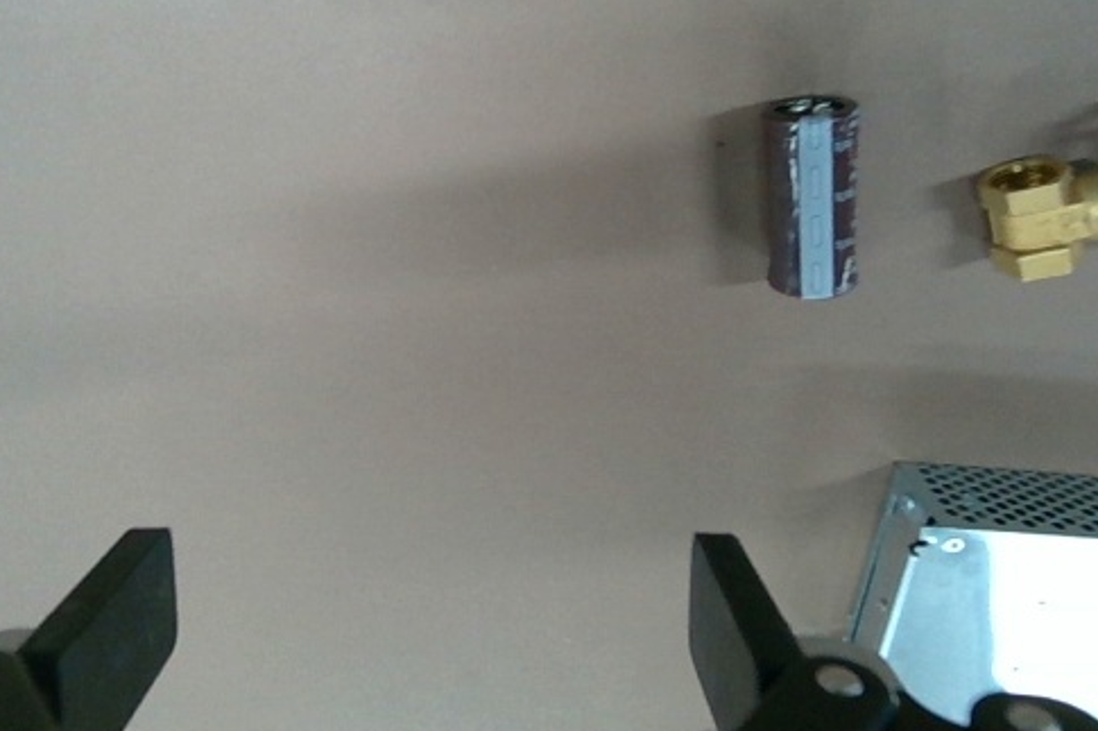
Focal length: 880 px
Prompt: If the valve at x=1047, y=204 stays put, which way does the capacitor go to reach it, right or left?
Response: right

Prompt: is a 2in opening between the fingers wide enough for the capacitor? Yes or no?
Response: yes

Prompt: In terms of the image's left and right, which way does the silver box at x=1010, y=580 go to reach the capacitor?
Response: left

Prompt: The valve is the goal: which vertical direction on screen gets the silver box at x=1010, y=580 there?
Response: up

Prompt: To reach the capacitor, which vertical direction in the picture must the silver box at x=1010, y=580 travel?
Response: up

